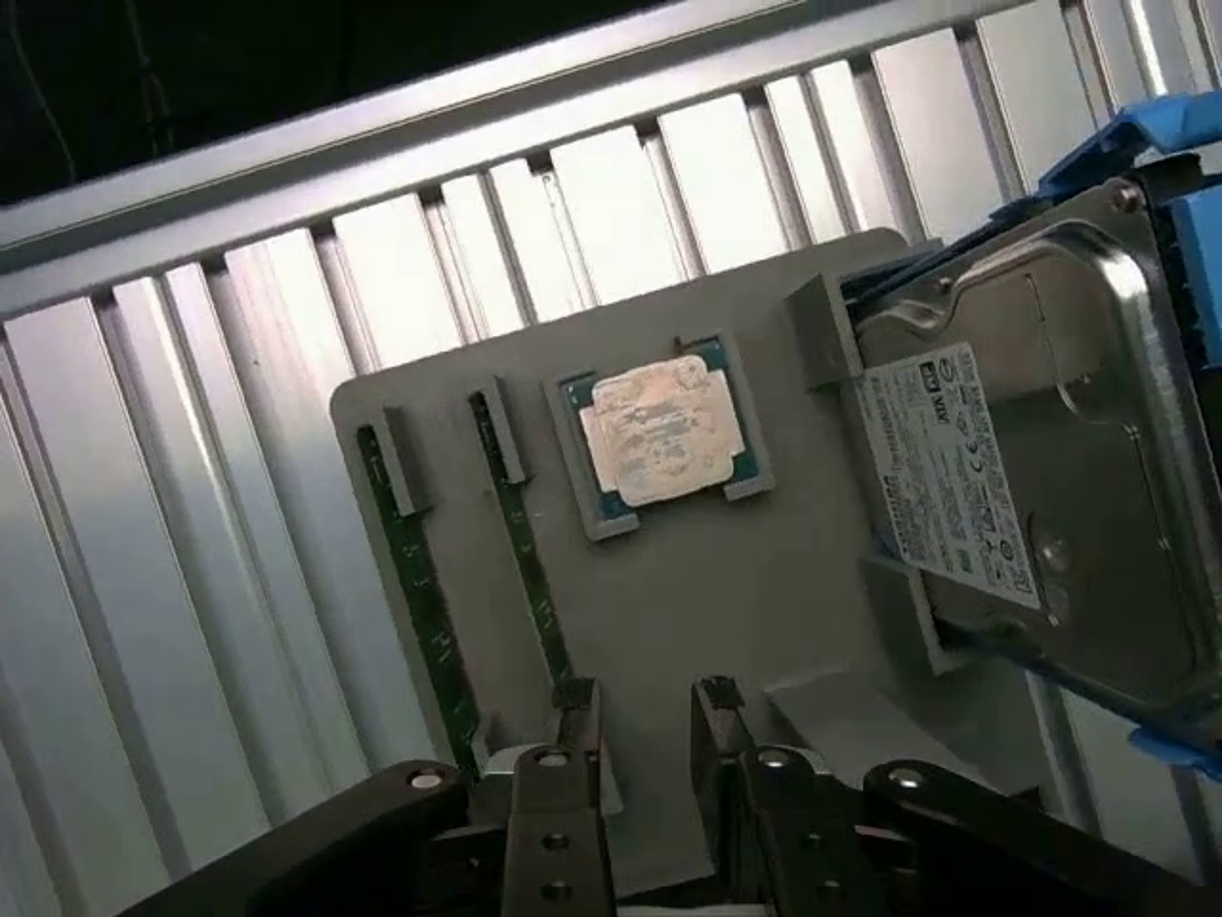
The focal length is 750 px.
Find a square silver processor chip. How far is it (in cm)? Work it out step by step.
Location: (663, 438)
Opposite edges: (591, 451), (734, 410)
Size in pixels = sqrt((734 - 591)^2 + (451 - 410)^2) = 149 px
Actual size: about 4.8 cm
Distance = focal length * actual size / size in pixels = 750 * 4.8 / 149 = 24.2 cm
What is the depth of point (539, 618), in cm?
24.2
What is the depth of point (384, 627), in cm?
26.2
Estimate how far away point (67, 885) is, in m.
0.26
